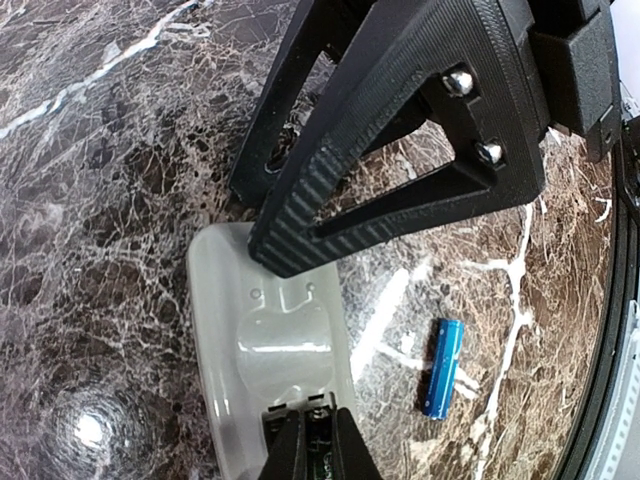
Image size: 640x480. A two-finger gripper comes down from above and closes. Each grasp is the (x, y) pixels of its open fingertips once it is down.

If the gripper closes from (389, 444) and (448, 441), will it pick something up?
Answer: No

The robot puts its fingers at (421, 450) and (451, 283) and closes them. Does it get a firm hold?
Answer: Yes

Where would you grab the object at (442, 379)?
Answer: [[409, 362], [464, 371]]

